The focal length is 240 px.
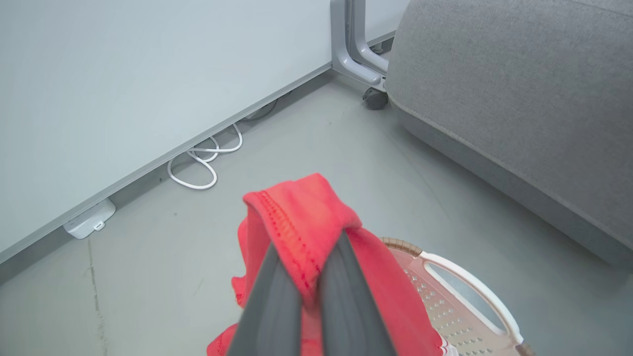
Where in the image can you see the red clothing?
(297, 212)

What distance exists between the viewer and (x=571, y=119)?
275mm

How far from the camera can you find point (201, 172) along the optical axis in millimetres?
584

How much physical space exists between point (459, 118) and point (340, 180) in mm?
254

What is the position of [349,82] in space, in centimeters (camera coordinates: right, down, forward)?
(10.2, -27.8, 75.9)

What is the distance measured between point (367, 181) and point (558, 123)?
0.317 metres

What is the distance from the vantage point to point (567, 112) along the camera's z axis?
0.275 metres

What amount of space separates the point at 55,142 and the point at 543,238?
2.793 feet

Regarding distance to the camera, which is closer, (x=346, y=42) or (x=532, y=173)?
(x=532, y=173)

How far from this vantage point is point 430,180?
0.519 metres

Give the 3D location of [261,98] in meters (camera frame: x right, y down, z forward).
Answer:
(-0.138, -0.181, 0.606)

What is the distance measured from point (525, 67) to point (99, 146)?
67.2 centimetres

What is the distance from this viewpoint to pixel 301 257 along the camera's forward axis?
0.066m

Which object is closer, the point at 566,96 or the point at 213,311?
the point at 566,96

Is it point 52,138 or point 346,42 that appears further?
point 346,42

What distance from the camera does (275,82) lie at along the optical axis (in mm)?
607

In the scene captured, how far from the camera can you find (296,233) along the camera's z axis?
0.072 meters

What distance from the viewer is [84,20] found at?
32.1cm
